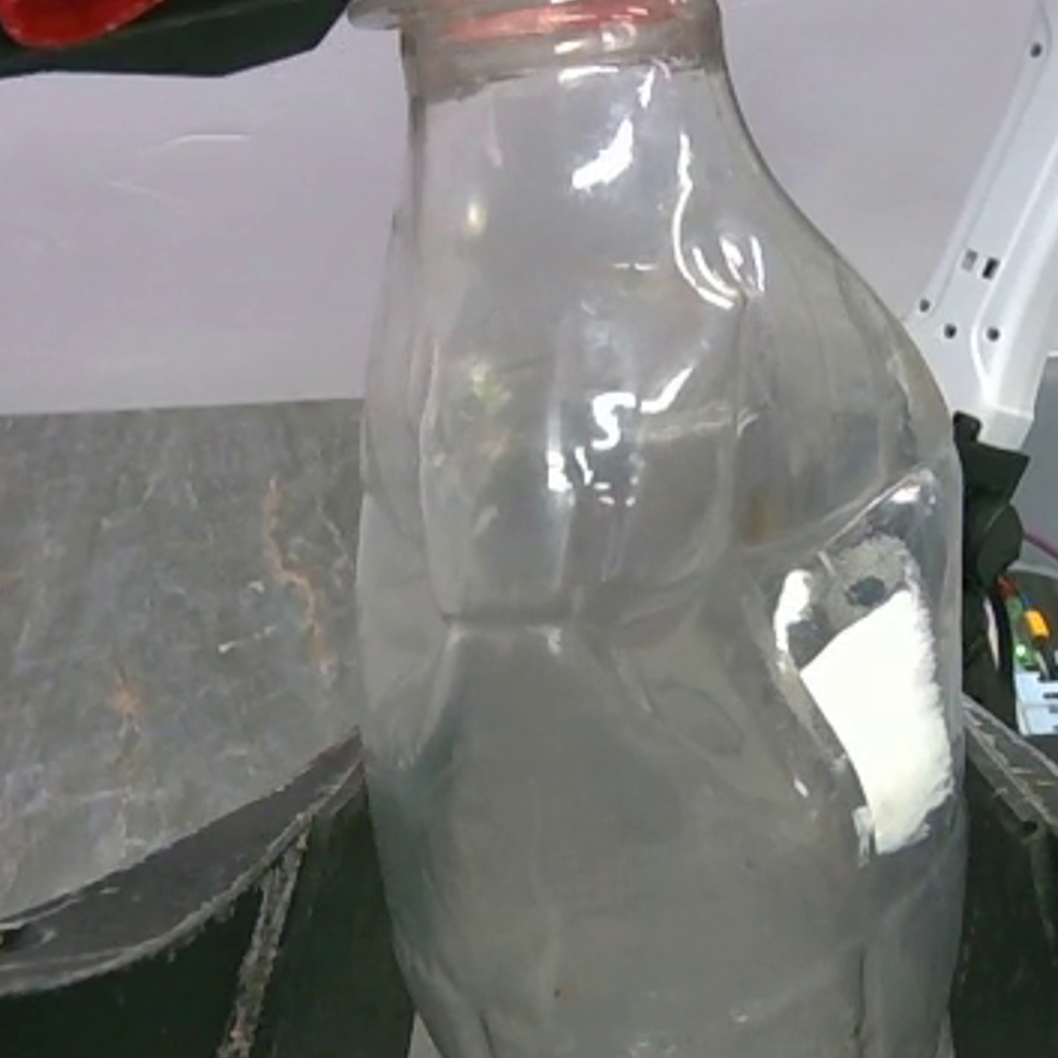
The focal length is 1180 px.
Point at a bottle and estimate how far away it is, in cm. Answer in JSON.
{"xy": [663, 472], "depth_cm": 9.0}
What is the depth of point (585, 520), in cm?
8.9
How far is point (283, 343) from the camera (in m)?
0.821
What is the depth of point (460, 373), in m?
0.092
